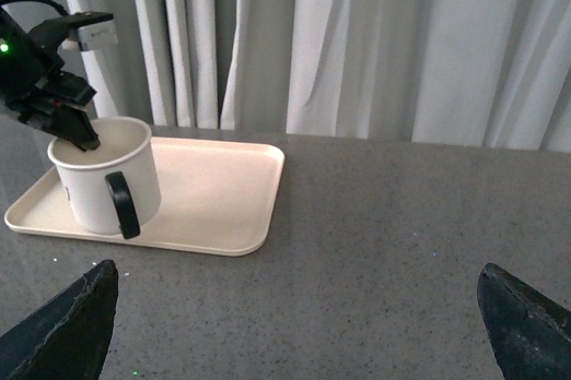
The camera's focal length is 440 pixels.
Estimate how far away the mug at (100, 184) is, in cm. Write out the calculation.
Physical size ≈ 9.2 cm
Edge pixels: (67, 198), (153, 162)
Apparent size = √((153 - 67)² + (198 - 162)²) = 93 px
Depth = focal length × physical size / apparent size = 440 × 9.2 / 93 = 43.5 cm
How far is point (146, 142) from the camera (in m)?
0.42
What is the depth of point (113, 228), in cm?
45.5
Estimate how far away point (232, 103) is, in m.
0.67
